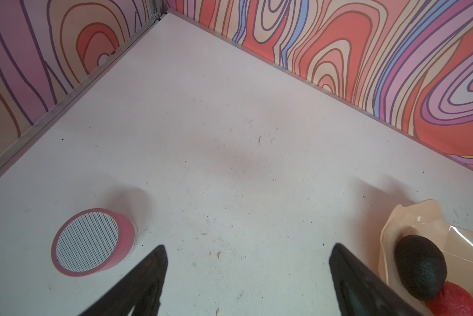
toward the fruit bowl near (418, 218), the camera-relative depth direction for the pink round speaker-like disc: farther
The photo shows the fruit bowl near (418, 218), relative to the pink round speaker-like disc, on the right.
